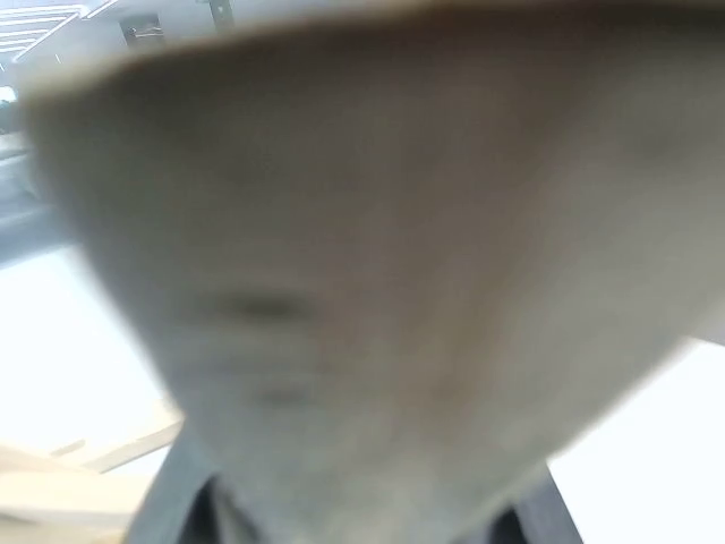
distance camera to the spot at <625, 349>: 0.04 meters
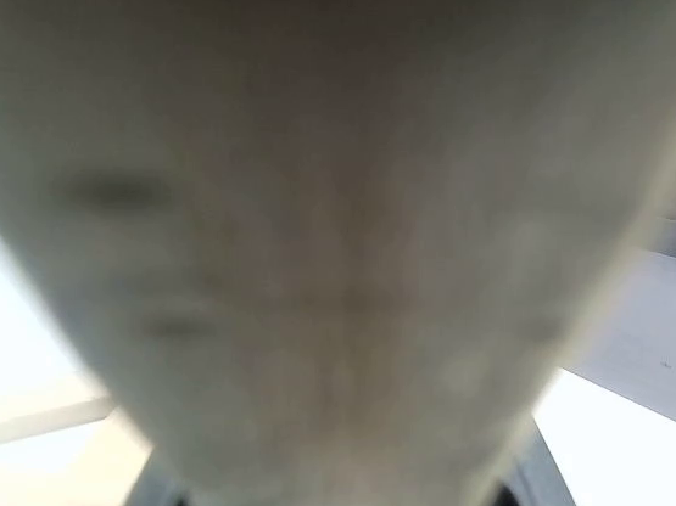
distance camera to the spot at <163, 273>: 0.05 meters
